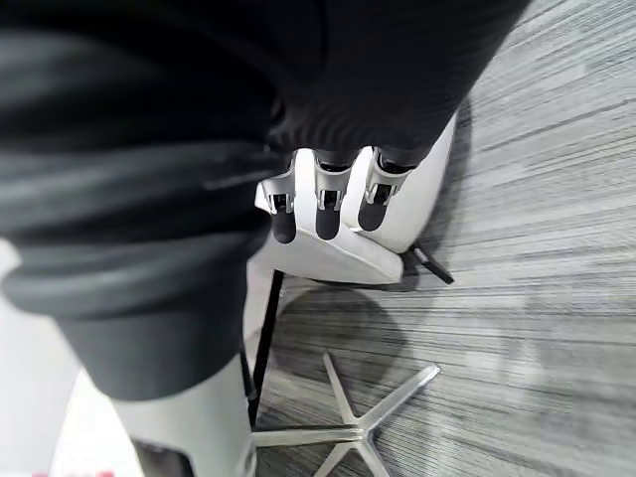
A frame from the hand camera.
Point column 386, row 316 appears at a camera distance of 764 mm.
The camera is separated from point column 310, row 61 by 48 mm.
The segment joining point column 310, row 61 and point column 386, row 316 has a length of 767 mm.
In camera coordinates, point column 250, row 256 has a depth of 66 mm.
Point column 292, row 448 is at a depth of 865 mm.
Going straight from point column 610, row 417 to point column 524, row 297 covers 209 mm.
Taking depth into account, point column 250, row 256 and point column 535, row 158 are 735 mm apart.
In this image, the depth of point column 610, row 417 is roughly 425 mm.
